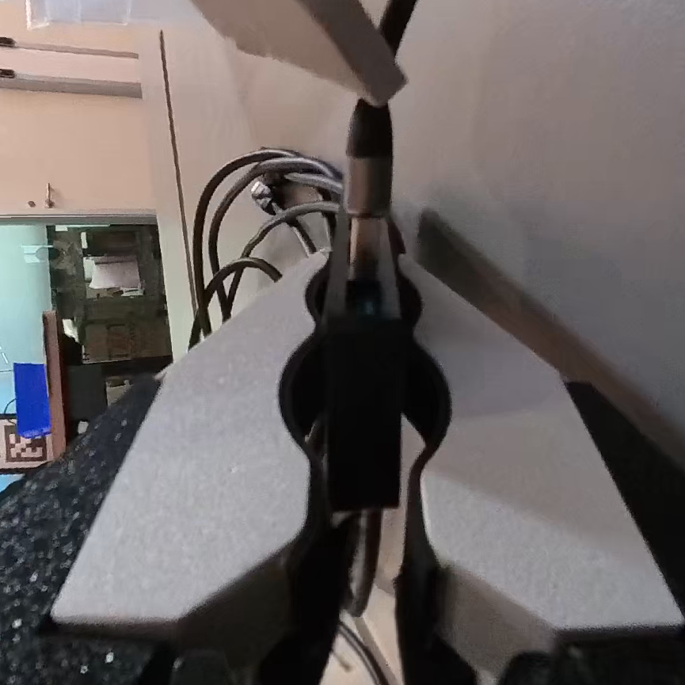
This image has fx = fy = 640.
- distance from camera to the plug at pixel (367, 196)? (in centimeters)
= 10.1
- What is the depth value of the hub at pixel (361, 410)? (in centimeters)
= 9.2
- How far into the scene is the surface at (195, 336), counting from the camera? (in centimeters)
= 34.5
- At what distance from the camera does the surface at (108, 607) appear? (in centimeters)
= 6.6
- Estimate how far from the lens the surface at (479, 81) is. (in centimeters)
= 14.7
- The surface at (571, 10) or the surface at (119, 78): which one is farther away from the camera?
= surface at (119, 78)
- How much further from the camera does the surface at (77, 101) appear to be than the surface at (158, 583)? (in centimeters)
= 421.6
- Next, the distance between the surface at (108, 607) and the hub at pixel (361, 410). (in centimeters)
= 4.0
